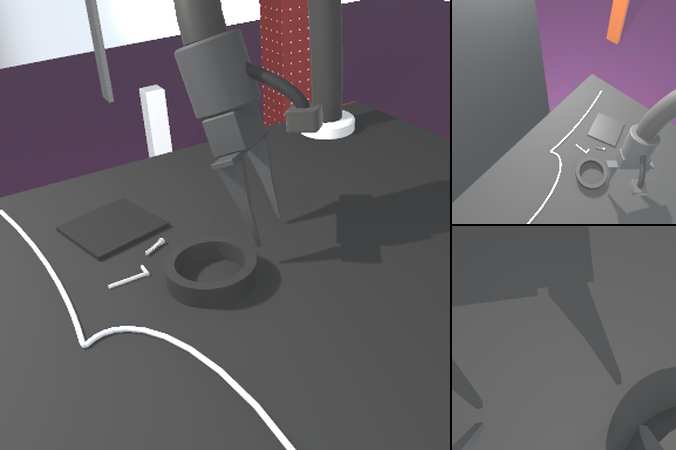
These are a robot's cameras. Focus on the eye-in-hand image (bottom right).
(1) I'd like the distance from the camera to the surface at (531, 393).
Solution: 13.4 centimetres
(2) depth of the surface at (514, 358)
Solution: 13.5 centimetres
(3) Tell me the distance from the viewpoint to the surface at (528, 383).
Solution: 13.4 centimetres
(4) Measure how far the surface at (467, 304) and the surface at (607, 259) are from each other.
Solution: 9.1 centimetres
(5) What's the z-distance of the surface at (565, 360) from the camera?
Solution: 13.7 centimetres
